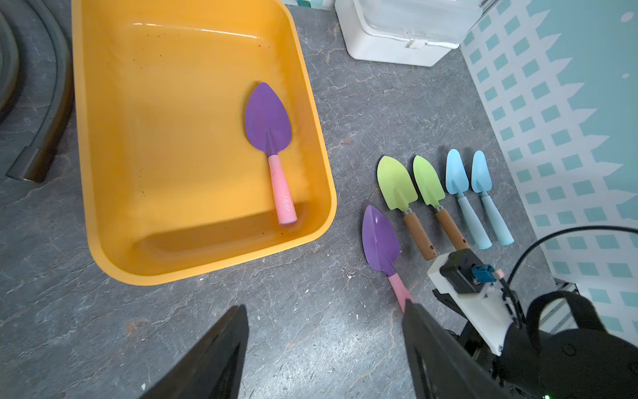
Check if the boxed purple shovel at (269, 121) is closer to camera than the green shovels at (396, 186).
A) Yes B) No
A) Yes
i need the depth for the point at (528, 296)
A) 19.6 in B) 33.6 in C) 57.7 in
A) 19.6 in
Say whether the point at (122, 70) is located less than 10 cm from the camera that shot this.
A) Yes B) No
B) No
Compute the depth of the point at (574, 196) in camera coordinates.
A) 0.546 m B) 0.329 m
A) 0.546 m
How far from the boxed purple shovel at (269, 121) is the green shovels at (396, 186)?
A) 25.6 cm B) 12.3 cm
A) 25.6 cm
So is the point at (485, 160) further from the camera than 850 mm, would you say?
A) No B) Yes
A) No
